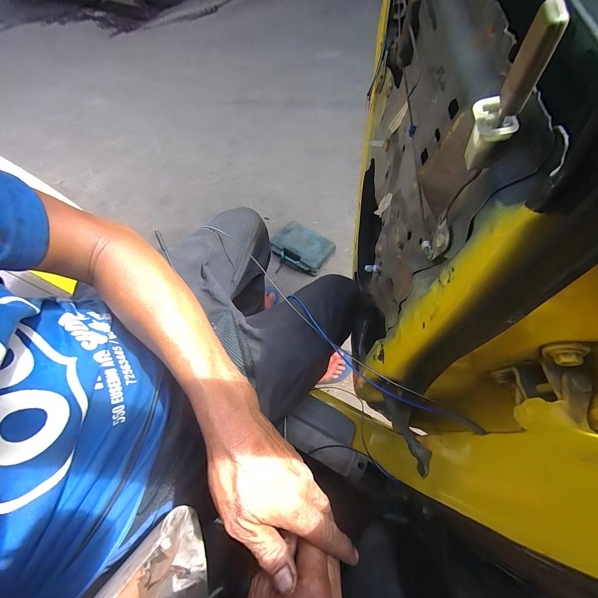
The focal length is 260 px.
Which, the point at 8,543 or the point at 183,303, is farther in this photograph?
the point at 183,303

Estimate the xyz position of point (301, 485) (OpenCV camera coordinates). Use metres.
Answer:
(0.002, 0.162, 0.225)

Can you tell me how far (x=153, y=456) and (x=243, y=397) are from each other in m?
0.13

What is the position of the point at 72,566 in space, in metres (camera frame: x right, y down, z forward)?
(-0.191, 0.226, 0.219)

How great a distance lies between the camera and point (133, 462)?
251 millimetres

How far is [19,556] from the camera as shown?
0.516ft

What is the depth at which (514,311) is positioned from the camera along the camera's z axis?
0.520ft

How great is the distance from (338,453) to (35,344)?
1.575 feet

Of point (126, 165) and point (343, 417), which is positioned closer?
point (343, 417)

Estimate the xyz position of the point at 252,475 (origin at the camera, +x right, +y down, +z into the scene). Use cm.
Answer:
(-3.8, 14.3, 21.0)

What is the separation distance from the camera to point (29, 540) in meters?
0.16

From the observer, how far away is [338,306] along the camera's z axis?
1.721ft

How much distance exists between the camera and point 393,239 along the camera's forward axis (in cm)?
37.8

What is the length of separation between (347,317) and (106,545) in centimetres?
45.0

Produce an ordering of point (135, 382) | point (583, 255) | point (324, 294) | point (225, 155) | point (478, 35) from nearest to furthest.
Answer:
point (583, 255), point (478, 35), point (135, 382), point (324, 294), point (225, 155)

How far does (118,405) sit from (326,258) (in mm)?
902

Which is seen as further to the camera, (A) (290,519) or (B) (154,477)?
(B) (154,477)

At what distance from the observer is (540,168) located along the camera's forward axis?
0.460 feet

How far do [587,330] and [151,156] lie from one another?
1867 millimetres

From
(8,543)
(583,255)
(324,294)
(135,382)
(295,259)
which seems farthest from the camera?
(295,259)

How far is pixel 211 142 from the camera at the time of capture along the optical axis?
1.50 meters

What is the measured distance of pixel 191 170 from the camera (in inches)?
55.26

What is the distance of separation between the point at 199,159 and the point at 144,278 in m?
1.47
